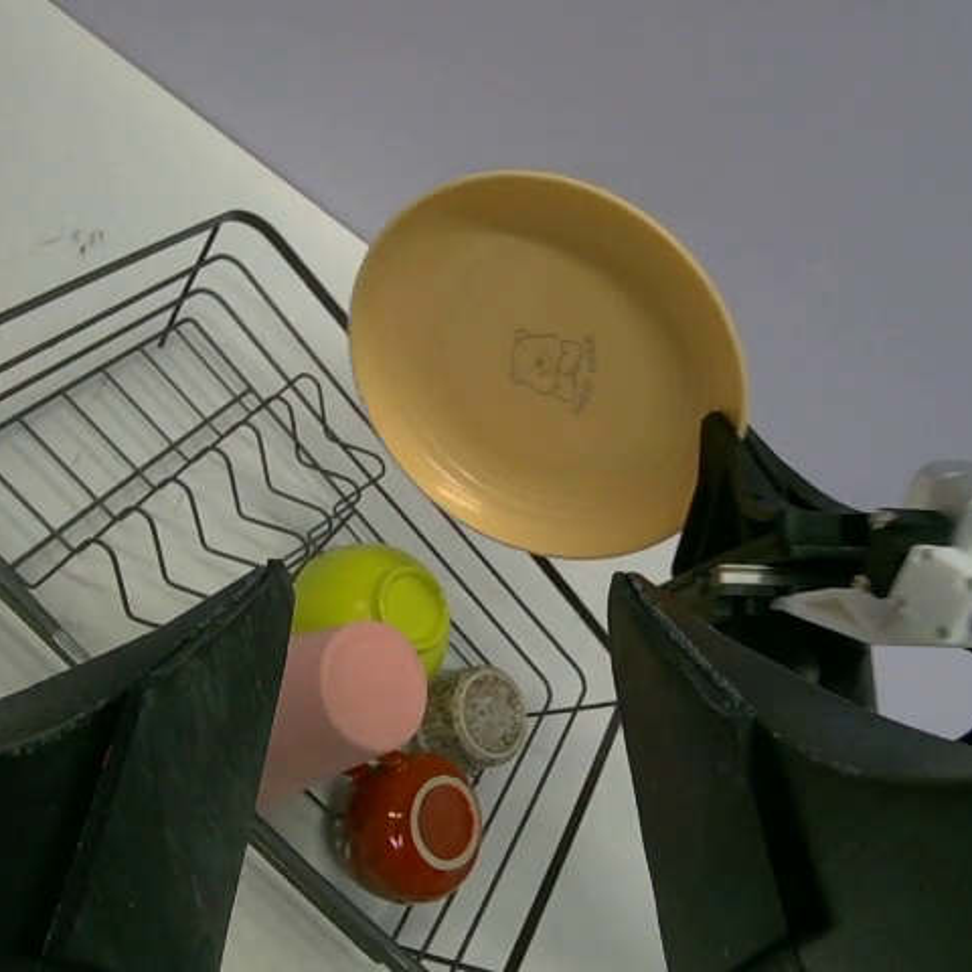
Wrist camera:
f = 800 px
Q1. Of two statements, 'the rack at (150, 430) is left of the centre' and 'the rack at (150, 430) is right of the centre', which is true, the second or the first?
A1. The first

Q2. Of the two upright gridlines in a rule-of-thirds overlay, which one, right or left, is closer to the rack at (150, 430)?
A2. Left

